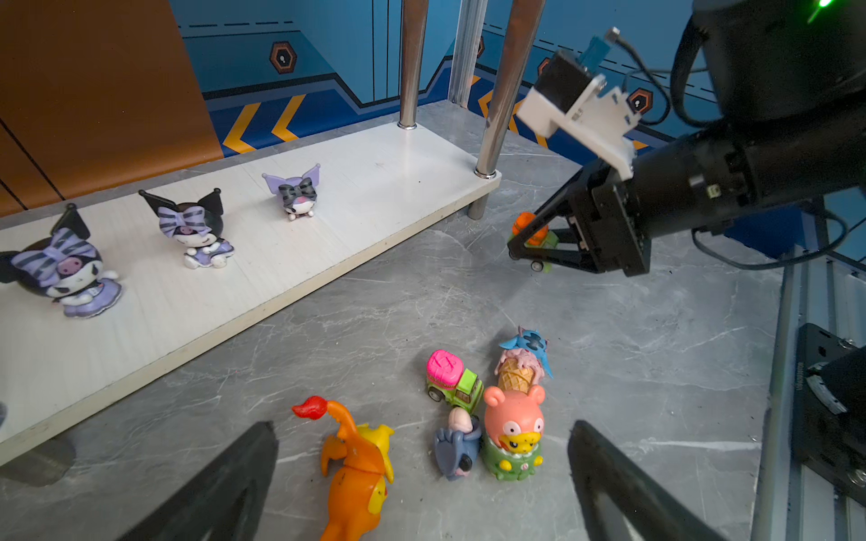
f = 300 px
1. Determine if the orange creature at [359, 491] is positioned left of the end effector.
Yes
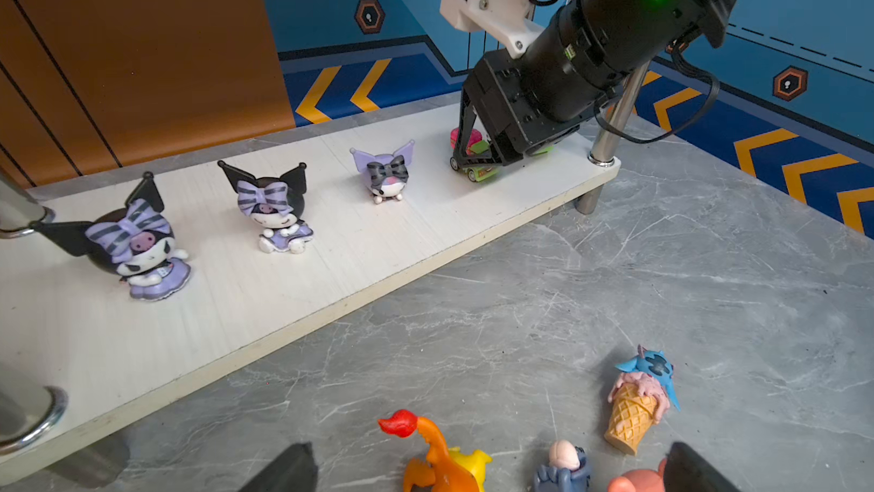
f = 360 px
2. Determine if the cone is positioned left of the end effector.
No
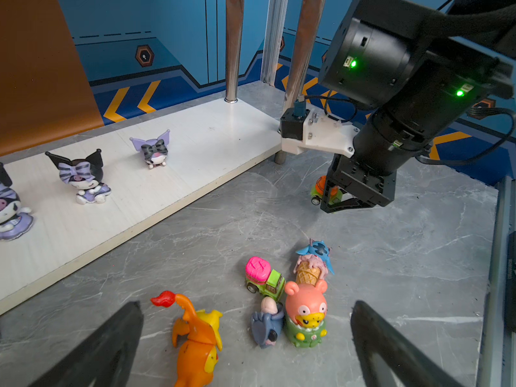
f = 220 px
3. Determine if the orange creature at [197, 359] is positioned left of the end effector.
Yes
